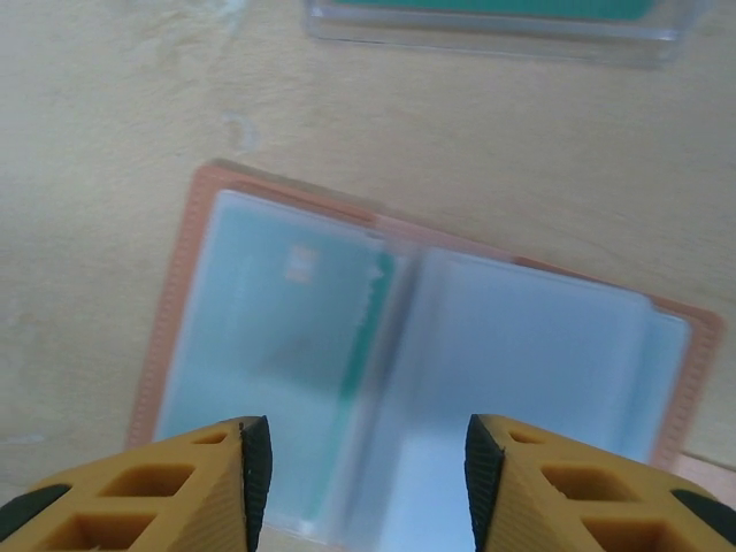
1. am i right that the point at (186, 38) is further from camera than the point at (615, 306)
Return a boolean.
true
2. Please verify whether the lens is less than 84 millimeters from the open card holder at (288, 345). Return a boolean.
false
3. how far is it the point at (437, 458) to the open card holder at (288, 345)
55 millimeters
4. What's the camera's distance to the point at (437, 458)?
130 millimeters
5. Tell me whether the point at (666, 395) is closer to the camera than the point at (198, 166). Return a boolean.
true
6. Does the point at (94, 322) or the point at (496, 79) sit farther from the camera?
the point at (94, 322)
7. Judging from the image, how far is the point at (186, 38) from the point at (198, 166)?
42 millimeters
